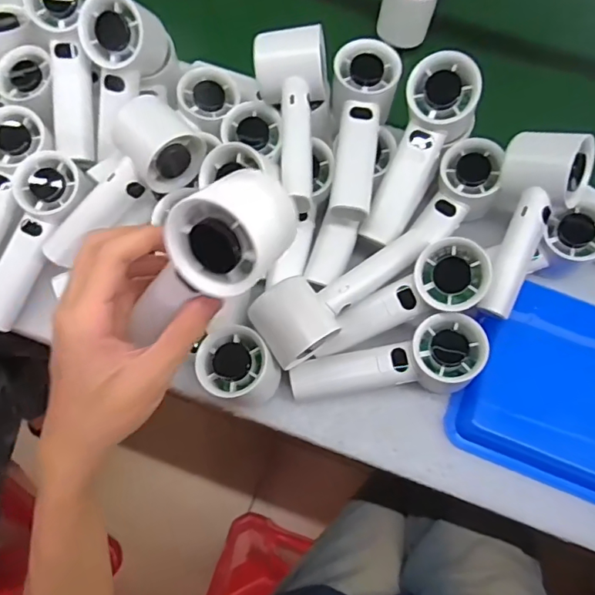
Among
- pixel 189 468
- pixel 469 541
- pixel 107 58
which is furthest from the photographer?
pixel 189 468

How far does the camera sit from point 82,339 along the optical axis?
0.900 ft

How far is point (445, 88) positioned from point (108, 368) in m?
0.336

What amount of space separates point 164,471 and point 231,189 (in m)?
0.922

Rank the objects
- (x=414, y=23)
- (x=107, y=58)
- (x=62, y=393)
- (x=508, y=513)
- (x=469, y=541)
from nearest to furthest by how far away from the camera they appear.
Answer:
(x=62, y=393) < (x=508, y=513) < (x=107, y=58) < (x=469, y=541) < (x=414, y=23)

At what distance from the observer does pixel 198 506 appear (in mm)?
1056

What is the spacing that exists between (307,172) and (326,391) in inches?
7.05

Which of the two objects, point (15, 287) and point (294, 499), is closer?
point (15, 287)

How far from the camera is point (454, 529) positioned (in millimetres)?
507

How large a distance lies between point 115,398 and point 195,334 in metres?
0.059

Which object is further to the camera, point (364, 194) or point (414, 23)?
point (414, 23)

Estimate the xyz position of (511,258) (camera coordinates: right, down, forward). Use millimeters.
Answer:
(176, -31, 416)

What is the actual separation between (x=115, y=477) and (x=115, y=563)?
0.172 metres

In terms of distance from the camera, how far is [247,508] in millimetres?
1059

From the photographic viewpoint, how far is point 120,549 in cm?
100.7

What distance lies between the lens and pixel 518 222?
1.352 feet

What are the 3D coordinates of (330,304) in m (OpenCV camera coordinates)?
(0.026, 0.006, 0.395)

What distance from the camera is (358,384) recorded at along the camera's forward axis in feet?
1.328

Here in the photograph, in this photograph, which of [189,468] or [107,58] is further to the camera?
[189,468]

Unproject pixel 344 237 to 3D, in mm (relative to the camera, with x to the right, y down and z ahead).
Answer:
(41, -51, 443)

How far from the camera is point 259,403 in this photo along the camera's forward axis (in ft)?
1.354

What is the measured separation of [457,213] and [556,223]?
0.082 m

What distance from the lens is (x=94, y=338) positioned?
0.274 metres
